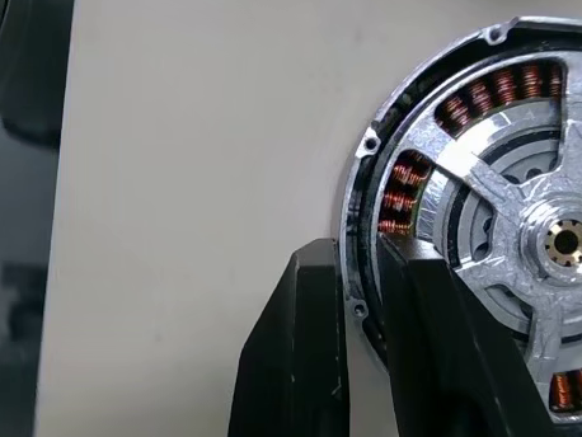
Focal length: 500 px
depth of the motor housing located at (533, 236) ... 10.8 cm.
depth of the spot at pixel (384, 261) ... 9.9 cm.
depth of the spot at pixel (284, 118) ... 12.3 cm.
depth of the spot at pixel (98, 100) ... 11.5 cm.
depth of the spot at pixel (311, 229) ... 12.7 cm.
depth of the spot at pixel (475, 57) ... 11.6 cm.
